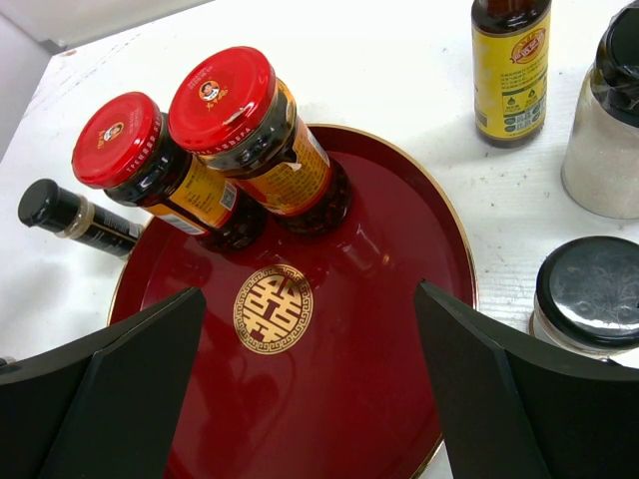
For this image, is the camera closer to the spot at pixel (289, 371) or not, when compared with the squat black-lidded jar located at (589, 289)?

No.

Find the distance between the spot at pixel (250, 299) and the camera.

31.6 cm.

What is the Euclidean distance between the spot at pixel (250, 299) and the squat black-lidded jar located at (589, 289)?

23.7 cm.

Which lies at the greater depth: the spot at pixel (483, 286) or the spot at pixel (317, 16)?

The spot at pixel (317, 16).

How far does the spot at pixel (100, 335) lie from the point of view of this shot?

9.6 cm.

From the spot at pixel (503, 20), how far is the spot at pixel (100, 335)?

21.8 cm.

